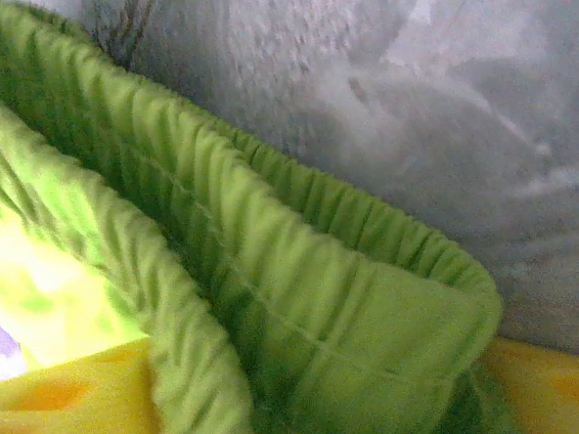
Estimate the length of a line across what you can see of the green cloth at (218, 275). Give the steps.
Physical size ≈ 5.4 cm
Edge pixels: (152, 393), (286, 157)
Size in pixels = √((286 - 152)² + (393 - 157)²) = 271 px
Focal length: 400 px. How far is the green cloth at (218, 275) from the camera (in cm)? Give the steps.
Distance = focal length × physical size / size in pixels = 400 × 5.4 / 271 = 8.0 cm
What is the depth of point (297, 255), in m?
0.075
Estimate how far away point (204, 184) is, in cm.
8.7
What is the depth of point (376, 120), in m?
0.078
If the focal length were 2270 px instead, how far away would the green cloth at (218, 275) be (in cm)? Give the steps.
Distance = focal length × physical size / size in pixels = 2270 × 5.4 / 271 = 45.2 cm
